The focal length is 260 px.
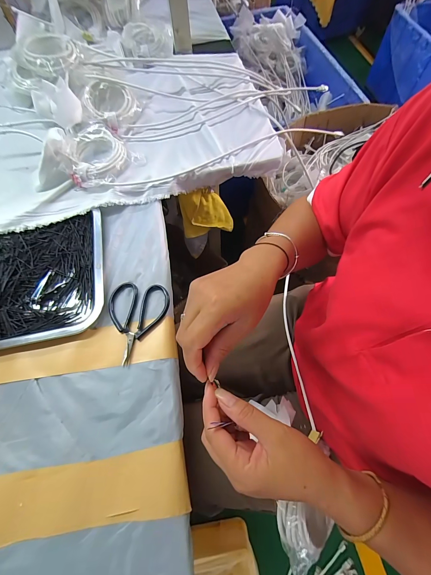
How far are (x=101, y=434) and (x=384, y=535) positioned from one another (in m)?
0.304

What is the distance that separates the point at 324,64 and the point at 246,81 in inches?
33.00

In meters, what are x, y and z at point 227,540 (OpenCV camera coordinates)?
(0.030, 0.639, 0.662)

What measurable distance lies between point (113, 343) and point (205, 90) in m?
0.551

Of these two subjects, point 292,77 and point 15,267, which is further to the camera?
point 292,77

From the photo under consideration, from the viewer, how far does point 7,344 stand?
357 mm

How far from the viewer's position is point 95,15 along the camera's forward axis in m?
0.658

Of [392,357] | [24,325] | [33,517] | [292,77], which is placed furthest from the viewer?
[292,77]

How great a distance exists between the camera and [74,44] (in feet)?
1.600

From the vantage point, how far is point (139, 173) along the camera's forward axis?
46.6cm

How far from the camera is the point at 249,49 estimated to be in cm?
111.8

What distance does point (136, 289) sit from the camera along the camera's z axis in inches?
15.68

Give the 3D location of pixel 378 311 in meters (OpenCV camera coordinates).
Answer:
(0.139, 0.020, 0.222)

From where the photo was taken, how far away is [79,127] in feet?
1.572

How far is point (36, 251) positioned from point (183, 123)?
0.363 m

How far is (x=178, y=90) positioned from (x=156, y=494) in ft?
2.280

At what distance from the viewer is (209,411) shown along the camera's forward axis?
0.246 metres

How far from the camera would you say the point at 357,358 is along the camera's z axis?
0.242 m

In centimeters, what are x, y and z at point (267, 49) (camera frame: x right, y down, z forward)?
(22.5, -103.1, 113.5)

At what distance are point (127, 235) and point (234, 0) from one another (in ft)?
3.929

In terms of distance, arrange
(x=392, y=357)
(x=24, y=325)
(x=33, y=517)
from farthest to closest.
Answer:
(x=24, y=325)
(x=33, y=517)
(x=392, y=357)

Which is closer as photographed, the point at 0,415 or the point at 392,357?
the point at 392,357

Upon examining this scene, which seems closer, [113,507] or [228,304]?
[228,304]
